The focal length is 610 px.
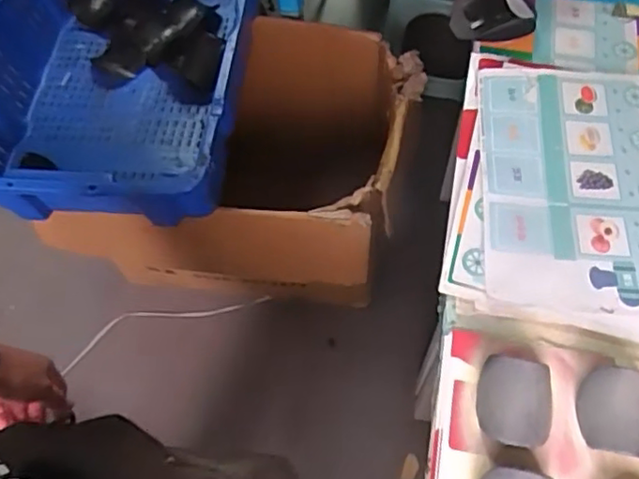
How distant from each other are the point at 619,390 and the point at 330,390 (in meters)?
0.920

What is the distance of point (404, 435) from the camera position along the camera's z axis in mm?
1469

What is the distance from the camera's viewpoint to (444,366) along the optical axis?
75.7 cm

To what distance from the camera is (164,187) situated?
904mm

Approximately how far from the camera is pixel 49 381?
0.744 meters

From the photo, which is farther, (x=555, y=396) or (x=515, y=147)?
(x=515, y=147)

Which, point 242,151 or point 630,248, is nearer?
point 630,248

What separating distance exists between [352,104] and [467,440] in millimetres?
836

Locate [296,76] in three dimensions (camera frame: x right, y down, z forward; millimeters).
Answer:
(-48, -362, 1329)

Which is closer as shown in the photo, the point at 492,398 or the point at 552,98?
the point at 492,398

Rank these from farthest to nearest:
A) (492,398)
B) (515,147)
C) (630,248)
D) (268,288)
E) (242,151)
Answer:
(268,288) > (242,151) > (515,147) > (630,248) > (492,398)

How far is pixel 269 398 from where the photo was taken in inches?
61.97

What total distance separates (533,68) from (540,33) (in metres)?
0.111

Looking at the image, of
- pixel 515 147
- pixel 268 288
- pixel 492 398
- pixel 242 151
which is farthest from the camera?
pixel 268 288

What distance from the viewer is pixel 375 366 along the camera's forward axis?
4.954 feet

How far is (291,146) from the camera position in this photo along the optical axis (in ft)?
4.746

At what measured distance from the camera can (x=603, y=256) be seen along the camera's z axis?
2.672 ft

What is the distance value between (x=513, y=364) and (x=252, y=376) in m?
1.000

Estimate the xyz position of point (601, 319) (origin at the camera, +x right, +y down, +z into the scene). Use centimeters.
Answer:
(36.6, 10.2, 77.5)

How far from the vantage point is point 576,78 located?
95.3 centimetres

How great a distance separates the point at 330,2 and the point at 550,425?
1.922m

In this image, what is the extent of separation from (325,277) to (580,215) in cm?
47.0

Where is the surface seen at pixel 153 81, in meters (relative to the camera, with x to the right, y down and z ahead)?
(-0.320, -0.310, 1.187)
